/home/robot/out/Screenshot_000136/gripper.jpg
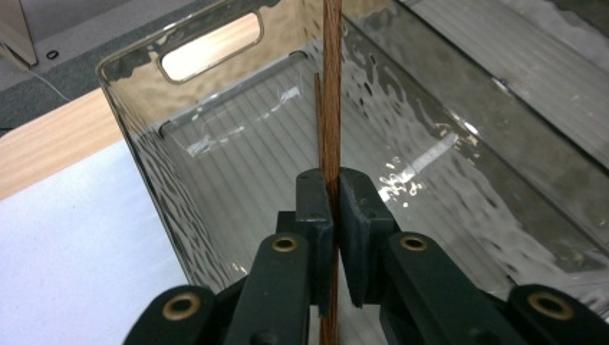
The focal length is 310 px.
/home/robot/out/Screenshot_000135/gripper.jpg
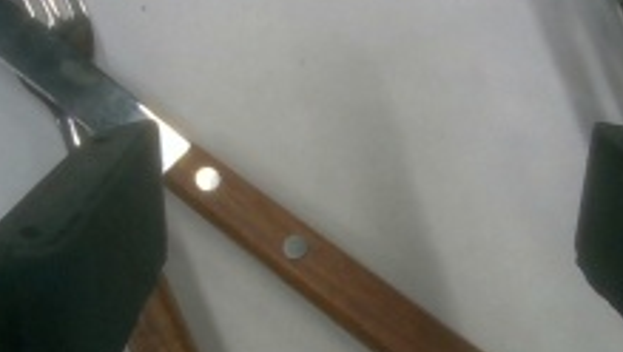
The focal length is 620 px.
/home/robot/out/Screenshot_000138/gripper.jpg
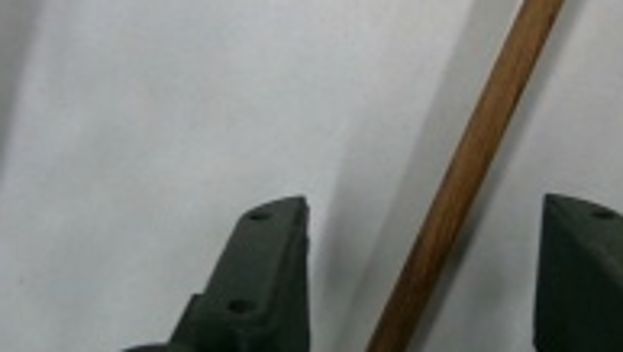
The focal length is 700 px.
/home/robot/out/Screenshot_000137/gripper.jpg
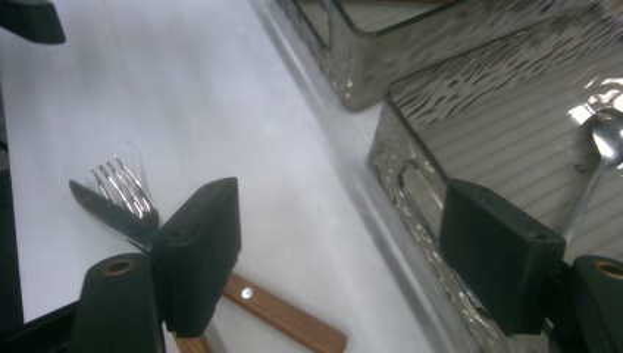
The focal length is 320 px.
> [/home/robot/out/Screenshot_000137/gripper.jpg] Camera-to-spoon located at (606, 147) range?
About 22.5 cm.
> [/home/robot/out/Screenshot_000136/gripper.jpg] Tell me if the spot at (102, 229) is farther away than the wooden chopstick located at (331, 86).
Yes.
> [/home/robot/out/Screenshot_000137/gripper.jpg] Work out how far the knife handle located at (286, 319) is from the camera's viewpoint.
About 17.9 cm.
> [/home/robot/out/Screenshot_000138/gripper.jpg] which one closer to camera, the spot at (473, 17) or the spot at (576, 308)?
The spot at (576, 308).
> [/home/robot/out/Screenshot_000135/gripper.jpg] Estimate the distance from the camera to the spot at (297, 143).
About 16.7 cm.
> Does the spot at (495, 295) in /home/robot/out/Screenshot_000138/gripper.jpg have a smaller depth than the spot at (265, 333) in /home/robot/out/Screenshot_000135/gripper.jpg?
Yes.
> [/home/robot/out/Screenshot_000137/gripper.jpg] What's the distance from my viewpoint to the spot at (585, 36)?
About 22.5 cm.
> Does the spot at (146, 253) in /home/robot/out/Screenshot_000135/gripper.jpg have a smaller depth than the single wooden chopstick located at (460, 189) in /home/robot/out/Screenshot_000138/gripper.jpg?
Yes.
